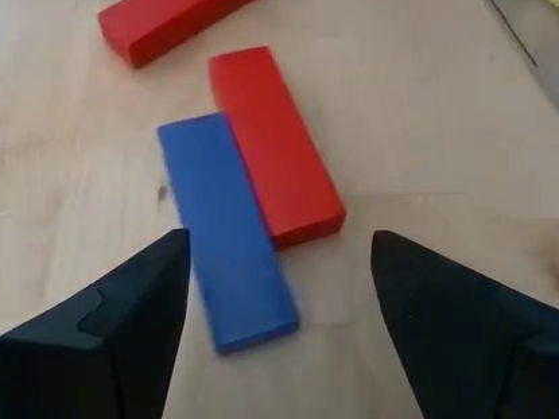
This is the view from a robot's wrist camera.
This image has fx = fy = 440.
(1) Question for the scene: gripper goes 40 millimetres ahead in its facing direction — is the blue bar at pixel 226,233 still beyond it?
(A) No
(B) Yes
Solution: (A) No
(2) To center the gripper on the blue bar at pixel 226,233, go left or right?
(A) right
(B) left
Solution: (B) left
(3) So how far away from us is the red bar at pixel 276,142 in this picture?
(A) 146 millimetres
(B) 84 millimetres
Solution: (A) 146 millimetres
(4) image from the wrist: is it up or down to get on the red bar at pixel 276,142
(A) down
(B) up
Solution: (B) up
